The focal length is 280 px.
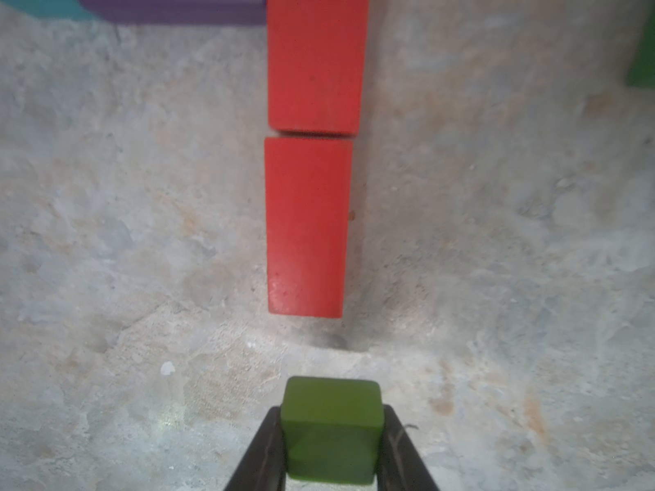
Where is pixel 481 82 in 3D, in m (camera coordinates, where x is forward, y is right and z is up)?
(0.097, 0.053, 0.052)

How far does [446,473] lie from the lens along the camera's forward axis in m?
0.14

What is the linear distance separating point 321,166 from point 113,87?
0.287 feet

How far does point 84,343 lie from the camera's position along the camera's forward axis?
144 millimetres

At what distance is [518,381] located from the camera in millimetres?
121

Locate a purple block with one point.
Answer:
[178,11]

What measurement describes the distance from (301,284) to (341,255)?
0.02 metres

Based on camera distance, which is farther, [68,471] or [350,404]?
[68,471]

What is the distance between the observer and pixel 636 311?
10.8 centimetres

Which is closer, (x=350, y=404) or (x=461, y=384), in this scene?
(x=350, y=404)

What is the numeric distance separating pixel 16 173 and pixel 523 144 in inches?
8.19

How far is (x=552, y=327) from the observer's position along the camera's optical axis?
0.11 m

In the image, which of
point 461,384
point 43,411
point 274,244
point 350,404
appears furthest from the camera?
point 43,411

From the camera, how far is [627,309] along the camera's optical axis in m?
0.11

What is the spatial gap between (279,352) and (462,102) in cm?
12.3

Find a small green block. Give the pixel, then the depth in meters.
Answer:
[333,426], 0.076 meters

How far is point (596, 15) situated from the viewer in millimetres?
88

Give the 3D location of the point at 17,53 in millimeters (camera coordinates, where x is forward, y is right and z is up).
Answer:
(109, -118, 68)

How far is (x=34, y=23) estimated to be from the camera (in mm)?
106

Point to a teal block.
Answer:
(55, 7)
